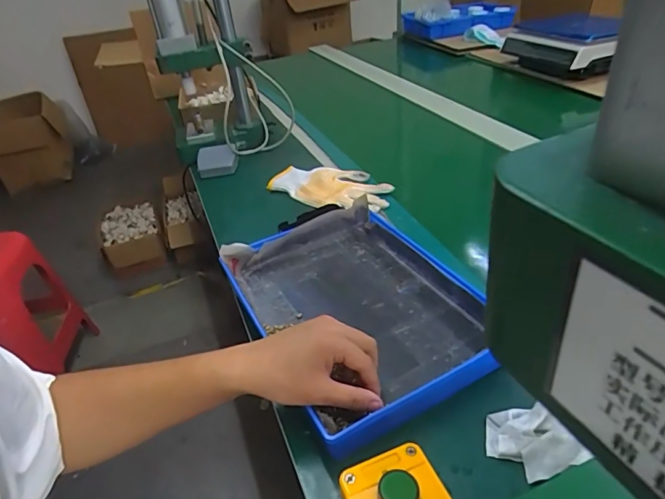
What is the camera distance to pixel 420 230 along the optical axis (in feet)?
2.376

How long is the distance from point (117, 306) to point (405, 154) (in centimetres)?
131.3

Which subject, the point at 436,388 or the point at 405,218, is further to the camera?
the point at 405,218

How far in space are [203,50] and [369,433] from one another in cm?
81.0

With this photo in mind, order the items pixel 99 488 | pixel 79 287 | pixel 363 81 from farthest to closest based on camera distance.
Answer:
pixel 79 287
pixel 363 81
pixel 99 488

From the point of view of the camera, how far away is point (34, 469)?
383 millimetres

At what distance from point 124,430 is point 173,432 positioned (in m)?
0.959

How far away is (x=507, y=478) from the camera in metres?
0.389

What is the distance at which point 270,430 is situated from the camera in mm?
1284

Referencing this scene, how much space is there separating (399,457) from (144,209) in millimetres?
2027

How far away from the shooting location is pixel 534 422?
0.404 metres

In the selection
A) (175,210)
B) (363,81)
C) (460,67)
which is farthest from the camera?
(175,210)

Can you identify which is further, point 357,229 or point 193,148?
point 193,148

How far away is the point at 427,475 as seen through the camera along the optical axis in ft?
1.095

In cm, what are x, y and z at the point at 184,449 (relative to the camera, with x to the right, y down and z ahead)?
(-40.5, 54.6, 124.8)

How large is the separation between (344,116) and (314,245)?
1058 mm

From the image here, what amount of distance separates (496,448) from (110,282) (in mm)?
1832

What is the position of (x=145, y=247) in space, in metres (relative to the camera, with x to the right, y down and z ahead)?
(-0.805, -0.011, 1.952)

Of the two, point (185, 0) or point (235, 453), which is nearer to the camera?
point (185, 0)

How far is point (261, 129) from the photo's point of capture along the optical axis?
1.045 metres

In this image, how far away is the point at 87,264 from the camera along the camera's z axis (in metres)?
2.460

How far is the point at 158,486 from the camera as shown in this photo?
1157 millimetres

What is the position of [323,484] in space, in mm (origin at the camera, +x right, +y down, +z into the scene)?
(-8, 204, 400)
